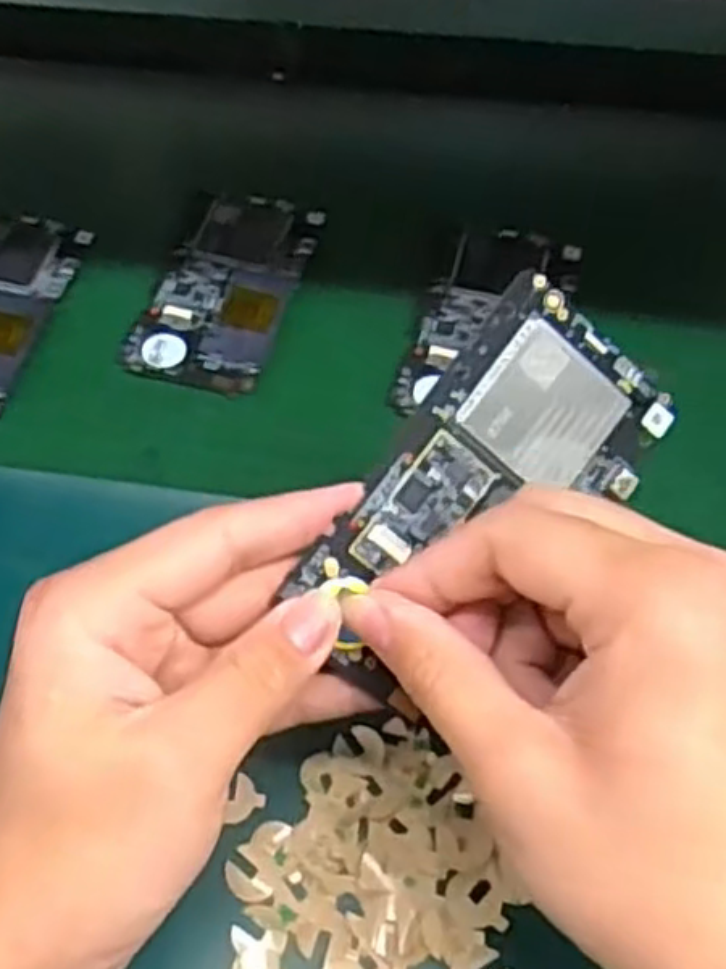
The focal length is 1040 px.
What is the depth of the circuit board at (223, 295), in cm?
49.0
